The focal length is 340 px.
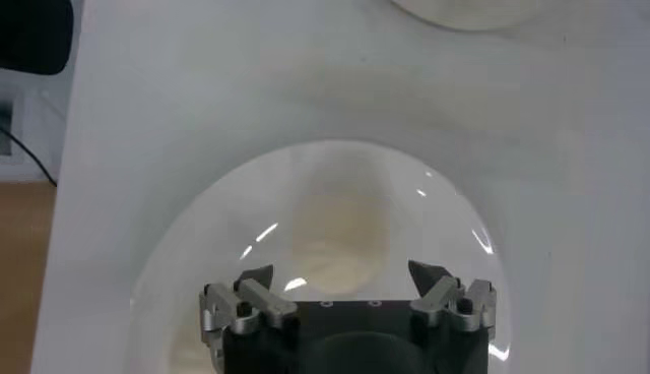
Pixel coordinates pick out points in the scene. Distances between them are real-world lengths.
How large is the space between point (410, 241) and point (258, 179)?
0.14 meters

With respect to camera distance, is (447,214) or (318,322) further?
(447,214)

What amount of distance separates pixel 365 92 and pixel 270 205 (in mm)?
129

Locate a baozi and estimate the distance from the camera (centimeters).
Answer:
[338, 236], 28.0 centimeters

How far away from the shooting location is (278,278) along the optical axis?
10.62 inches

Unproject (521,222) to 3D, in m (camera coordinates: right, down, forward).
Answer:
(0.194, 0.029, 0.332)

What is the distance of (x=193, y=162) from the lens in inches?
10.24

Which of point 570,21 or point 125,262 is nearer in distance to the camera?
point 125,262

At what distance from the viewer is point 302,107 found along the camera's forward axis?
0.924ft

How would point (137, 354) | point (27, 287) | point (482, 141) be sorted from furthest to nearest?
point (27, 287) > point (482, 141) > point (137, 354)

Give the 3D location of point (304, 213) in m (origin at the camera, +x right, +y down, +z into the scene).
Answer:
(-0.019, 0.017, 0.271)

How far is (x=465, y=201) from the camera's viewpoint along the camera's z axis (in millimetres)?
292

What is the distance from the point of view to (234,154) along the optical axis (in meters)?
0.27

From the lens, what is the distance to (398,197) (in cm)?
28.7

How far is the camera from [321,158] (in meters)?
0.26

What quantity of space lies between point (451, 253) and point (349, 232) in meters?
0.10

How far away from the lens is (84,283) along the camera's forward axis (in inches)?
9.48

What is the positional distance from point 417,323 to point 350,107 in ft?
0.64
